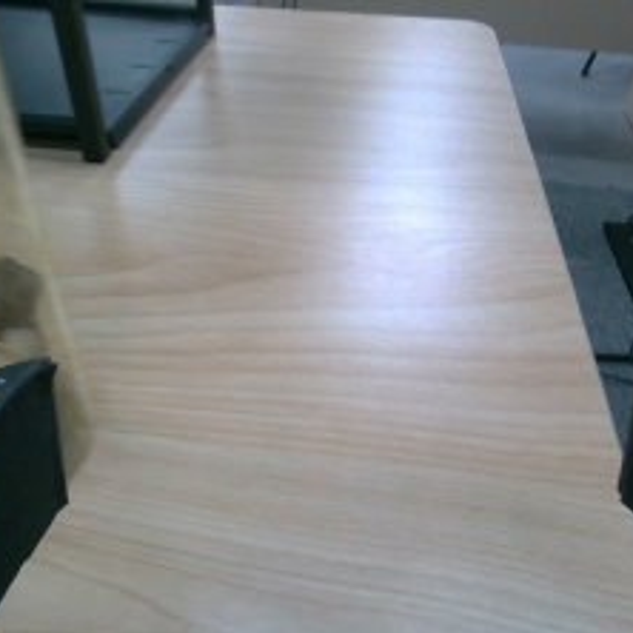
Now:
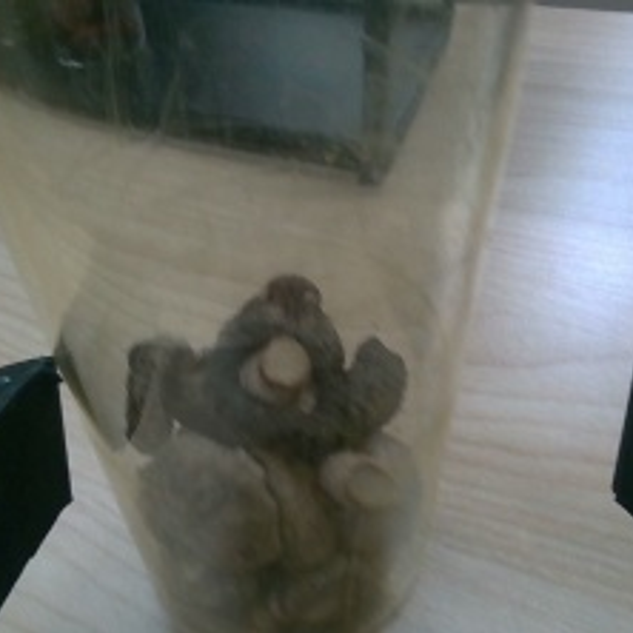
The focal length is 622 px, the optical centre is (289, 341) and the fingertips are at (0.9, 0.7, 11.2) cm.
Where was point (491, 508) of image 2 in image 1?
[156, 398]
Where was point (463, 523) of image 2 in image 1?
[129, 412]
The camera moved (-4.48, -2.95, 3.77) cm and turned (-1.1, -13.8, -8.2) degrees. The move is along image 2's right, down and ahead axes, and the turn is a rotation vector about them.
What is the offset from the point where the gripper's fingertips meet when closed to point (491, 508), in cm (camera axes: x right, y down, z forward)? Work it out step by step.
In image 1: (156, 398)
Lens distortion: small
Corrected for the turn = (156, 398) rotated by (1.1, 13.8, 8.2) degrees = (302, 376)
Parallax in x = 302 - 491 = -189 px
Pixels from centre = 302 - 289 = 13 px
Depth = (focal length × move right - pixels from centre × move ahead) / parallax = (622 × (-4.48) - 13 × 3.77) / (-189) = (-2786.56 - 49.01) / (-189) = -2835.57 / (-189) = 15.0 cm
Right of the camera = (x - centre x) × depth / focal length = (491 - 289) × 15.0 / 622 = 4.9 cm
Down from the camera = (y - centre y) × depth / focal length = (508 - 341) × 15.0 / 622 = 4.0 cm
From the fingertips = (right, down, depth) - fingertips = (4.9, 4.0, 15.0) - (0.9, 0.7, 11.2) = (4.0, 3.3, 3.8) cm
Between the fingers? no
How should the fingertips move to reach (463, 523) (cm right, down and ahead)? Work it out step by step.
In image 1: (129, 412)
Lens distortion: small
Corrected for the turn = (129, 412) rotated by (1.1, 13.8, 8.2) degrees = (275, 386)
Parallax in x = 275 - 463 = -188 px
Pixels from centre = 275 - 289 = -14 px
Depth = (focal length × move right - pixels from centre × move ahead) / parallax = (622 × (-4.48) - (-14) × 3.77) / (-188) = (-2786.56 - (-52.78)) / (-188) = -2733.78 / (-188) = 14.5 cm
Right of the camera = (x - centre x) × depth / focal length = (463 - 289) × 14.5 / 622 = 4.1 cm
Down from the camera = (y - centre y) × depth / focal length = (523 - 341) × 14.5 / 622 = 4.2 cm
From the fingertips = (right, down, depth) - fingertips = (4.1, 4.2, 14.5) - (0.9, 0.7, 11.2) = (3.2, 3.5, 3.3) cm
Between the fingers? no
